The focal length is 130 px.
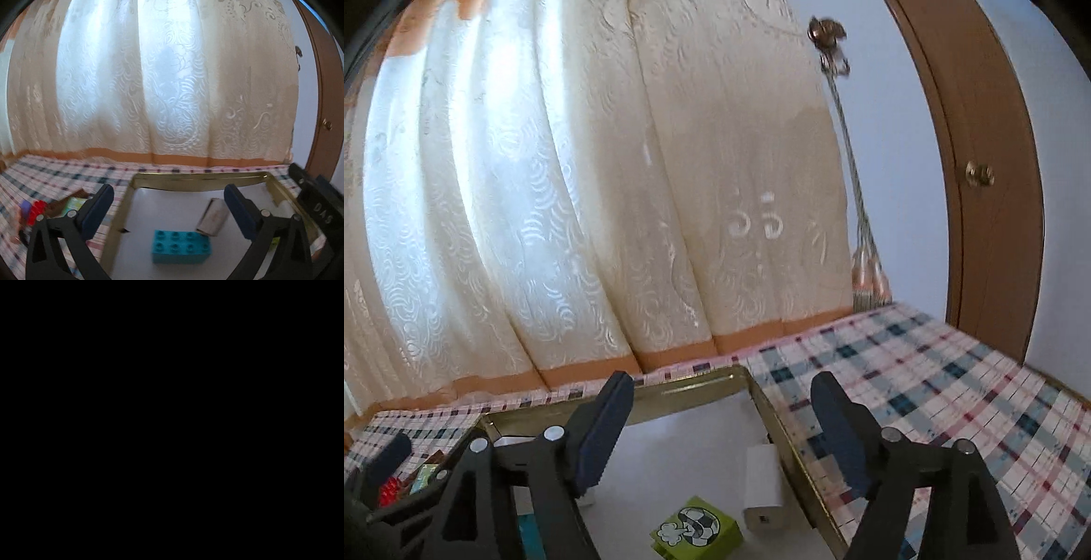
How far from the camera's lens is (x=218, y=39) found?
24.3 cm

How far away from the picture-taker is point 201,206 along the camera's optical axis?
209 millimetres

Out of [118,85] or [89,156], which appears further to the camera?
[89,156]

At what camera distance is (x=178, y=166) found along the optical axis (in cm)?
34.7

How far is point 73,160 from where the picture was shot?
0.337 metres

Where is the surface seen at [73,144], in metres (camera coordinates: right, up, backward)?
(-0.303, -0.008, -0.326)

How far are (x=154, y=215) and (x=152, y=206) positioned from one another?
18 millimetres

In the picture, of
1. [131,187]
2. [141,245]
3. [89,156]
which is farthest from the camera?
[89,156]

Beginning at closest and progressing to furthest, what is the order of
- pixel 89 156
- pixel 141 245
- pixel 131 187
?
pixel 141 245 < pixel 131 187 < pixel 89 156

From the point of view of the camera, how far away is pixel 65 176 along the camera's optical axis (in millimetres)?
260

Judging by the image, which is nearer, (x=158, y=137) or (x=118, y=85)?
(x=118, y=85)

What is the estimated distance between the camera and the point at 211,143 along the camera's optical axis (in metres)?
0.338

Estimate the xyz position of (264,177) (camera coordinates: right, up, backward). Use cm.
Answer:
(20.6, -8.0, -23.4)

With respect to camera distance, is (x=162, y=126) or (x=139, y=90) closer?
(x=139, y=90)

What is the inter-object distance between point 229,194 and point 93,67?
0.417 m

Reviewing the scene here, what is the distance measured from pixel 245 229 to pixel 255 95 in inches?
12.46

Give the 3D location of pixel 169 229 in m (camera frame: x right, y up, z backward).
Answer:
(-0.003, -0.129, -0.162)

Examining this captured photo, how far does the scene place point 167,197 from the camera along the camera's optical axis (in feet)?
0.729

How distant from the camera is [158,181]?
0.770 feet

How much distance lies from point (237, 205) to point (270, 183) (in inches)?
8.79

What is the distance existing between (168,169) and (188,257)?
241 mm

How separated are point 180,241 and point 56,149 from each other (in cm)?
47.1

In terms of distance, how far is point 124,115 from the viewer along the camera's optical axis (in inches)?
11.73
